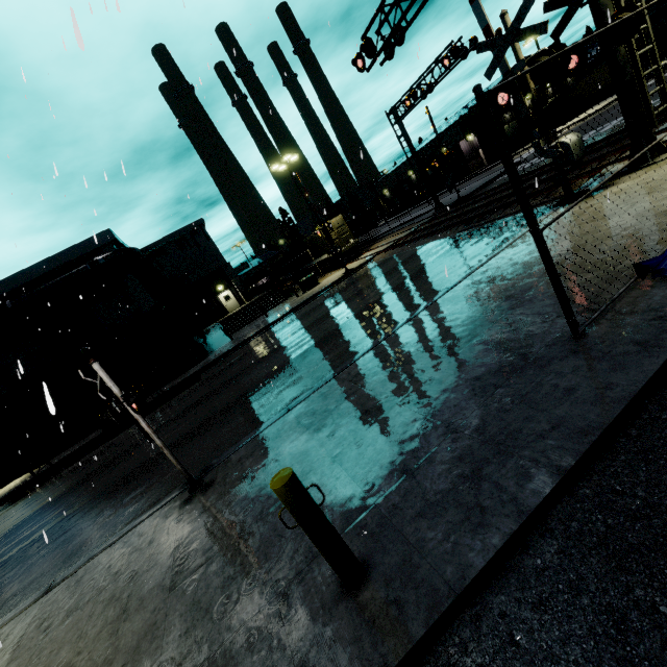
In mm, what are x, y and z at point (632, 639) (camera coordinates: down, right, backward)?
(1703, 1662, -1856)

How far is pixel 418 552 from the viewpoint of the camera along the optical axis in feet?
9.17

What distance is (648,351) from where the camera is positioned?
11.0 ft

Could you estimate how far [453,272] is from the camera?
418 inches

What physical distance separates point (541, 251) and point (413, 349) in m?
3.01

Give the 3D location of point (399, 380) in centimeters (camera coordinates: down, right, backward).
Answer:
(80, 111, -562)

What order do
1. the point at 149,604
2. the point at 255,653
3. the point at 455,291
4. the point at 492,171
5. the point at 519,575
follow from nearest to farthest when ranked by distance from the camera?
1. the point at 519,575
2. the point at 255,653
3. the point at 149,604
4. the point at 455,291
5. the point at 492,171

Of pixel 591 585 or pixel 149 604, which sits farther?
pixel 149 604

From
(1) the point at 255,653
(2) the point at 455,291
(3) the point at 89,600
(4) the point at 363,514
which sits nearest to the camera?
(1) the point at 255,653

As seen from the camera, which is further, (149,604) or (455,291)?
(455,291)

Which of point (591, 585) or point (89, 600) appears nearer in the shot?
point (591, 585)

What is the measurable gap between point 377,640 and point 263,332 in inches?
797

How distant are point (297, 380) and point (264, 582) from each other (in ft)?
20.2

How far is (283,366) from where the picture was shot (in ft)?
38.2

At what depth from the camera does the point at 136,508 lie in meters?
7.58

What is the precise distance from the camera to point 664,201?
6262 millimetres

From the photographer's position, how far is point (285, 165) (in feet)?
88.2

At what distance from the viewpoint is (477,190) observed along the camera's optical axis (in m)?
28.2

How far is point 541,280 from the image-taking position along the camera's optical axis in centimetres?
609

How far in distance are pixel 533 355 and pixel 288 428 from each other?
4.25 metres

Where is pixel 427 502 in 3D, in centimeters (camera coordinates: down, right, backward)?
(162, 90, -318)

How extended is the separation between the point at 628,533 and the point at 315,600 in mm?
2468

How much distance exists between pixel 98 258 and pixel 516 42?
77.9ft
